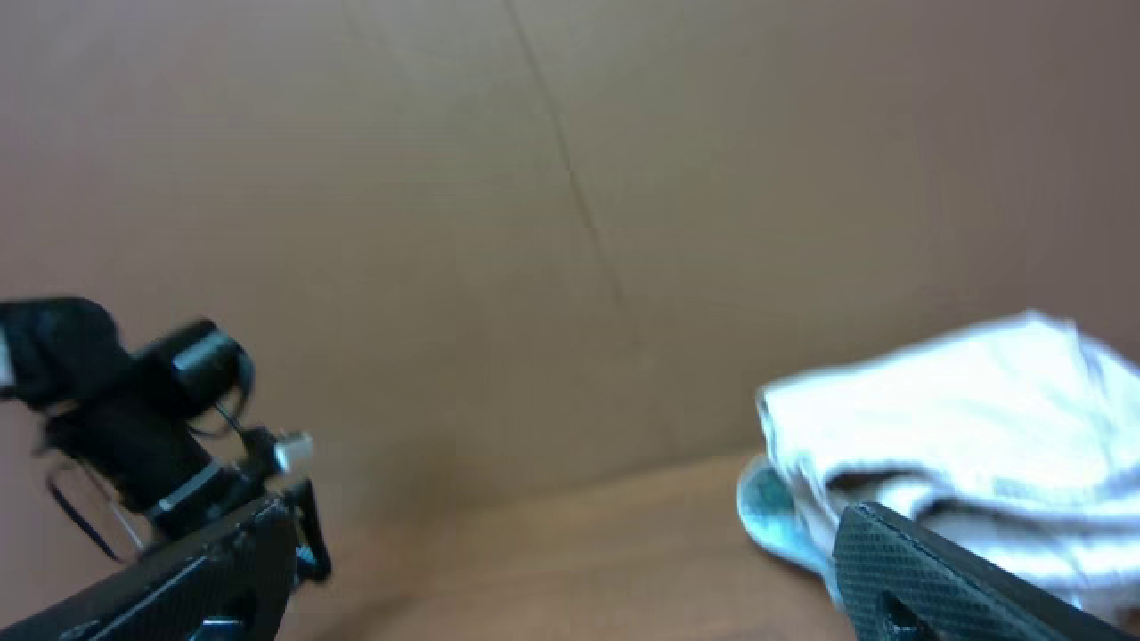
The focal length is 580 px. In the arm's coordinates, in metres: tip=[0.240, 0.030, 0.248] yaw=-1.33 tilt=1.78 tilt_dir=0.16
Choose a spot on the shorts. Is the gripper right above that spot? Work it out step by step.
Shorts: pixel (964, 437)
Going straight down, the gripper lands: below the picture
Offset right in the picture ≈ 0.220 m
Offset up in the picture ≈ 0.290 m
Picture right, in the arm's axes = (cos(yaw), sin(yaw)) = (cos(-1.33), sin(-1.33)) = (0.238, -0.971)
Picture up, in the arm's axes = (-sin(yaw), cos(yaw)) = (0.971, 0.238)
Move = offset right · picture right + offset up · picture up = 0.220 · (0.238, -0.971) + 0.290 · (0.971, 0.238) = (0.334, -0.145) m
Goal = tip + move = (0.240, 0.030) + (0.334, -0.145) = (0.574, -0.115) m
Length of the move = √(0.334² + (-0.145)²) = 0.364 m
Lined up (within 0.02 m)? 0.364 ≥ 0.02, so no
